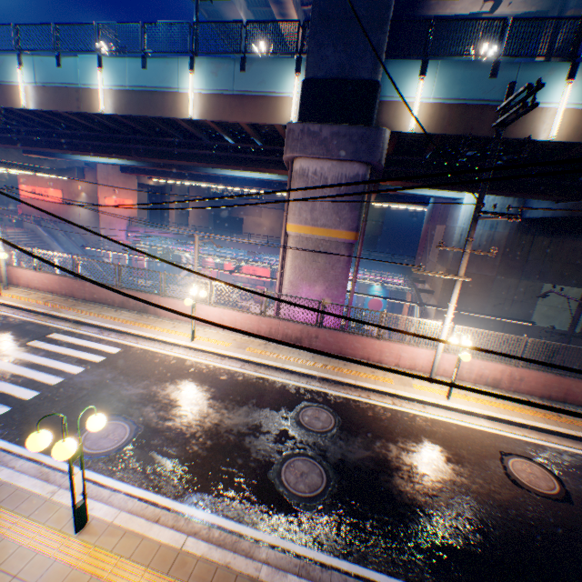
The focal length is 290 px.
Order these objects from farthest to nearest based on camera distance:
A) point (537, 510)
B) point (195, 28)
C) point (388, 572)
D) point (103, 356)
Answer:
1. point (195, 28)
2. point (103, 356)
3. point (537, 510)
4. point (388, 572)

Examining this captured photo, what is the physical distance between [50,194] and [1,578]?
4449 cm

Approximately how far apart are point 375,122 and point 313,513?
1308cm

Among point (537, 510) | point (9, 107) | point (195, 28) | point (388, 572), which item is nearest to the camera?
point (388, 572)

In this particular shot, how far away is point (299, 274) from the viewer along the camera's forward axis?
13727 millimetres

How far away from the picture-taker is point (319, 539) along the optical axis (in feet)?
18.0

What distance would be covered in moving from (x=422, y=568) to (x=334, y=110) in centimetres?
1391

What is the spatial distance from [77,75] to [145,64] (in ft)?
13.3

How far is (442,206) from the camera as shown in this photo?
81.2 ft

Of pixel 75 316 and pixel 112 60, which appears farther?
pixel 112 60

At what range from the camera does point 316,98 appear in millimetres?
11805

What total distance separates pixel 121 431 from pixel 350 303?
411 inches

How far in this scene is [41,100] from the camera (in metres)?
15.6

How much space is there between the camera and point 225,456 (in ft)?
23.1

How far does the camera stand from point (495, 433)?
29.7ft

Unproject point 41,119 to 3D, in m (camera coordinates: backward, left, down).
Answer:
(-17.98, 15.43, -10.59)

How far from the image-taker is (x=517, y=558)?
18.3 ft

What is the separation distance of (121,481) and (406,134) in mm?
14817

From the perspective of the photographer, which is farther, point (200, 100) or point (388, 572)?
point (200, 100)

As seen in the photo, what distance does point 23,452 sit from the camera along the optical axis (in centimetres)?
652

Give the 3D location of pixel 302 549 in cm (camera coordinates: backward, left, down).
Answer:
(-529, -21, 470)

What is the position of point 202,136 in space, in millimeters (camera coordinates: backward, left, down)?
(-16578, 5051, -8781)
